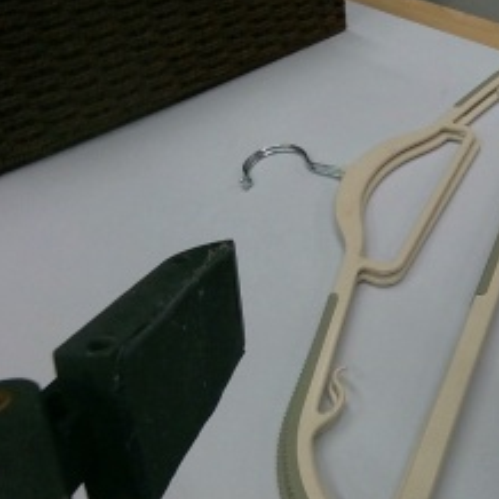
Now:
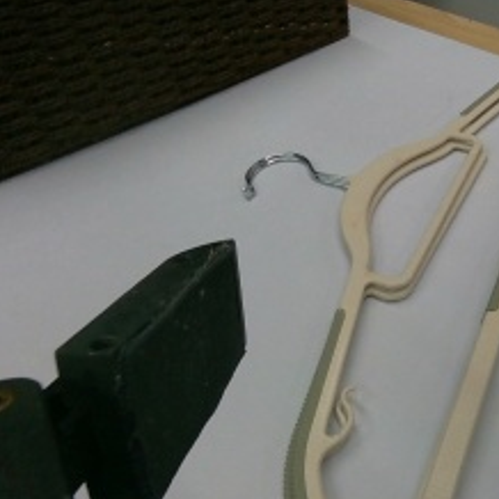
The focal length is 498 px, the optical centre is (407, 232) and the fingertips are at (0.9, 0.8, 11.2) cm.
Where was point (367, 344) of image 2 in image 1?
[359, 327]
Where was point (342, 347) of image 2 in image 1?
[334, 329]
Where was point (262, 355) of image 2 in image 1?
[258, 338]
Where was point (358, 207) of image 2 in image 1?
[352, 196]
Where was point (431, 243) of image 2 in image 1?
[423, 230]
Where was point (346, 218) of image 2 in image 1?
[341, 207]
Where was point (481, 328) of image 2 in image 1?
[470, 312]
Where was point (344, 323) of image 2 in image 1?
[337, 307]
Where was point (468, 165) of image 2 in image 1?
[460, 155]
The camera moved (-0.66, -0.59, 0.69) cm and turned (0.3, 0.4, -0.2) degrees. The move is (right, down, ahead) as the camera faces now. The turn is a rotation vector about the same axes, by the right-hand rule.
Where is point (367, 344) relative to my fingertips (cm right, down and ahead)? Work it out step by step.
Match in image 1: (359, 327)
Lens distortion: small
Corrected for the turn = (359, 327) rotated by (-0.3, -0.4, 0.2) degrees = (355, 330)
Parallax in y = 330 − 344 = -14 px
Pixels from centre = 330 − 232 = 98 px
Depth = (focal length × move down − pixels from centre × move ahead) ÷ parallax = (498 × (-0.59) − 98 × 0.69) ÷ (-14) = (-293.82 − 67.62) ÷ (-14) = -361.44 ÷ (-14) = 25.8 cm
Right of the camera = (x − centre x) × depth ÷ focal length = (367 − 407) × 25.8 ÷ 498 = -2.1 cm
Down from the camera = (y − centre y) × depth ÷ focal length = (344 − 232) × 25.8 ÷ 498 = 5.8 cm
From the fingertips = (right, down, depth) − fingertips = (-2.1, 5.8, 25.8) − (0.9, 0.8, 11.2) = (-3.0, 5.0, 14.6) cm
Between the fingers? no
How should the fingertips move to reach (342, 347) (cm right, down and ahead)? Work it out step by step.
Match in image 1: (334, 329)
Lens distortion: small
Corrected for the turn = (334, 329) rotated by (-0.3, -0.4, 0.2) degrees = (330, 332)
Parallax in y = 332 − 347 = -15 px
Pixels from centre = 332 − 232 = 100 px
Depth = (focal length × move down − pixels from centre × move ahead) ÷ parallax = (498 × (-0.59) − 100 × 0.69) ÷ (-15) = (-293.82 − 69) ÷ (-15) = -362.82 ÷ (-15) = 24.2 cm
Right of the camera = (x − centre x) × depth ÷ focal length = (342 − 407) × 24.2 ÷ 498 = -3.2 cm
Down from the camera = (y − centre y) × depth ÷ focal length = (347 − 232) × 24.2 ÷ 498 = 5.6 cm
From the fingertips = (right, down, depth) − fingertips = (-3.2, 5.6, 24.2) − (0.9, 0.8, 11.2) = (-4.1, 4.8, 13.0) cm
Between the fingers? no
